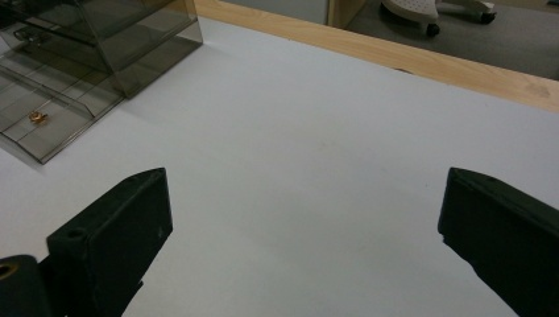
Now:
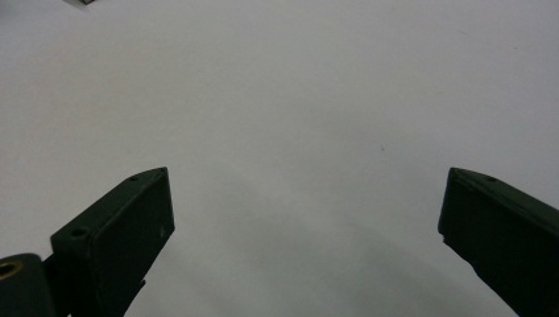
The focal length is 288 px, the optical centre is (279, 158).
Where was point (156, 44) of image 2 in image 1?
hidden
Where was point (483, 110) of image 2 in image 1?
[399, 264]
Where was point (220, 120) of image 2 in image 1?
[167, 305]
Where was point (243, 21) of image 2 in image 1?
[189, 173]
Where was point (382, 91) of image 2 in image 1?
[312, 251]
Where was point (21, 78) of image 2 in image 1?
out of view
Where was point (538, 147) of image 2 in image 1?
[443, 304]
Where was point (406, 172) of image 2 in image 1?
out of view
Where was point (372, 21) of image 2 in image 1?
[305, 162]
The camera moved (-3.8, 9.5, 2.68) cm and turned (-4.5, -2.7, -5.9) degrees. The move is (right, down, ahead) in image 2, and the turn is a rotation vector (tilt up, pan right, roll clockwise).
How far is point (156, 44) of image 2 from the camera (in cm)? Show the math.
In image 1: hidden, so can't triangulate
Depth: about 21.2 cm
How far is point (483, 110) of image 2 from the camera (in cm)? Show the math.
In image 1: (399, 264)
Lens distortion: small
With the camera's turn undone = (399, 264) rotated by (4.5, 2.7, 5.9) degrees = (401, 253)
Parallax in y = 253 - 110 = 143 px
Pixels from centre = 253 - 158 = 95 px
Depth = (focal length * move down - pixels from centre * move ahead) / parallax = (288 * 9.5 - 95 * 2.68) / 143 = (2736 - 254.6) / 143 = 2481.4 / 143 = 17.4 cm
